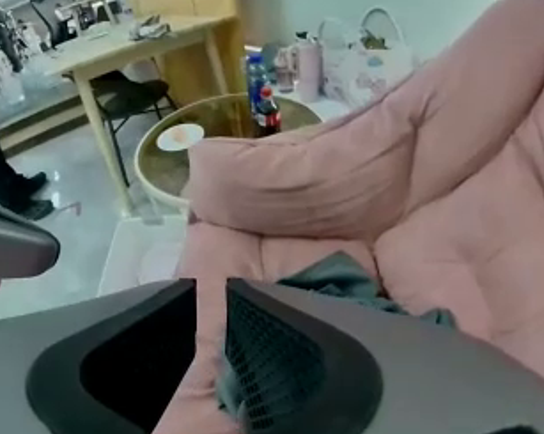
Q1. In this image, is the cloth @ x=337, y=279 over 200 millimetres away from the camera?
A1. Yes.

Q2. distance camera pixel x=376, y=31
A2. 788 millimetres.

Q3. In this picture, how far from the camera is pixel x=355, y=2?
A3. 763 millimetres.

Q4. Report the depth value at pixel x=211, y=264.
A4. 482 millimetres.

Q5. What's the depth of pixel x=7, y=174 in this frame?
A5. 1022 millimetres.

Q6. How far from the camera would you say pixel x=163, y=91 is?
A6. 1178 millimetres.

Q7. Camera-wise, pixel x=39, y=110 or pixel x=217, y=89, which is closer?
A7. Pixel x=217, y=89.

